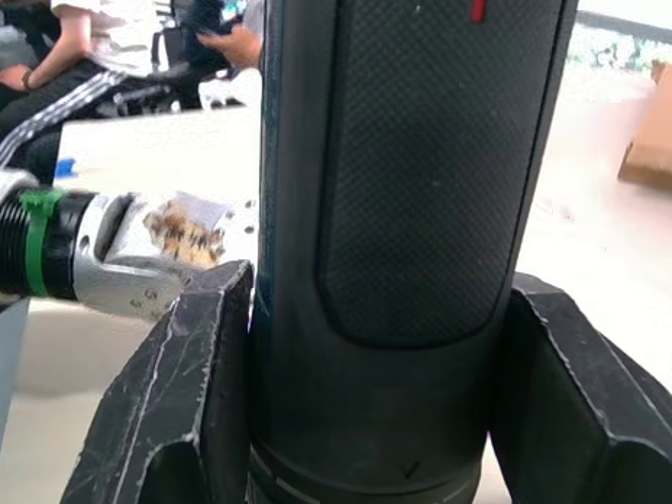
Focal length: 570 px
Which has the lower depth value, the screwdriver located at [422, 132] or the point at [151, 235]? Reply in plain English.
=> Out of the screwdriver located at [422, 132] and the point at [151, 235], closest to the camera is the screwdriver located at [422, 132].
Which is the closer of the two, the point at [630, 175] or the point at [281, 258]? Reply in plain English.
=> Of the point at [281, 258] and the point at [630, 175], the one nearer the lens is the point at [281, 258].
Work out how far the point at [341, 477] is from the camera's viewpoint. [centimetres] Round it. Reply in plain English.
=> The estimated depth of the point at [341, 477] from the camera is 8 centimetres.
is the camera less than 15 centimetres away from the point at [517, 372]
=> Yep
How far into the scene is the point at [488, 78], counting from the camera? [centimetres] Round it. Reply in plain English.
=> In this image, the depth of the point at [488, 78] is roughly 6 centimetres.
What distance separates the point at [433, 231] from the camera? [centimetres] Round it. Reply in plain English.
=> From where the picture was taken, the point at [433, 231] is about 6 centimetres away.
